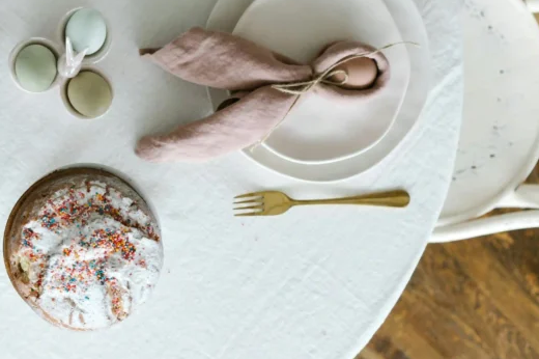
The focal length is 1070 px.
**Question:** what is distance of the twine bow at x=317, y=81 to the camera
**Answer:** Roughly 38.8 in from the viewpoint.

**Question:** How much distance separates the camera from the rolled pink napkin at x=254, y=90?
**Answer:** It's 39.4 in away.

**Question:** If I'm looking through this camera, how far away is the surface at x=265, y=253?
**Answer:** Its depth is about 42.6 in.

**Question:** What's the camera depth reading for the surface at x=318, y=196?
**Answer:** Approximately 42.7 in.

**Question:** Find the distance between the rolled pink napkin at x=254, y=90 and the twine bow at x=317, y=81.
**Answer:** Close to 2.3 in.

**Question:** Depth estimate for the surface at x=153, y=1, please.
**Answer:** The surface at x=153, y=1 sits about 42.6 in away.

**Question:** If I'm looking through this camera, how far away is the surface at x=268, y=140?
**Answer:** 40.7 in.

